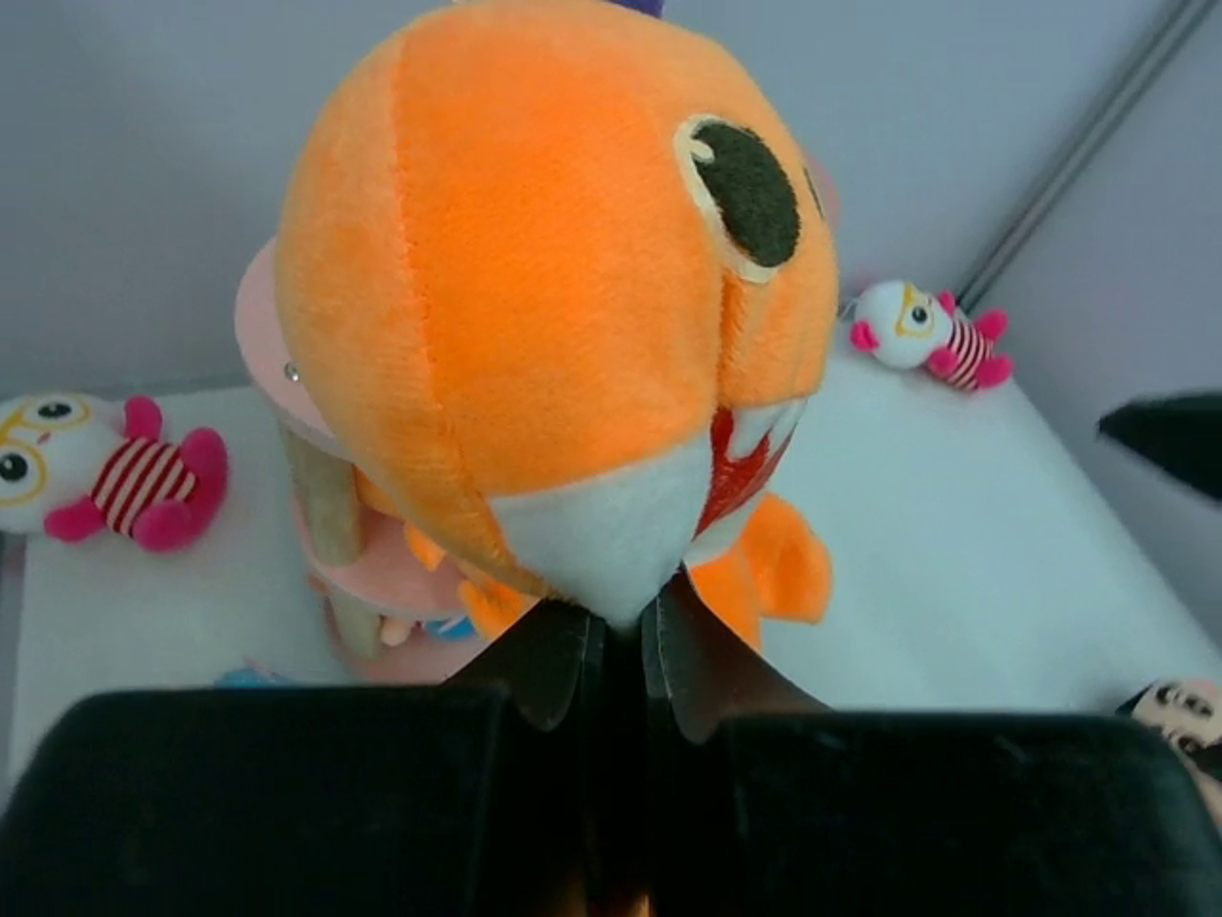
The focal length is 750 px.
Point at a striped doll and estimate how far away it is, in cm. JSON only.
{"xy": [905, 325], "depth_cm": 89.1}
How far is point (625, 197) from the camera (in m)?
0.090
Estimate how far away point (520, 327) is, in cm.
8.7
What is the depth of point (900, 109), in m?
0.766
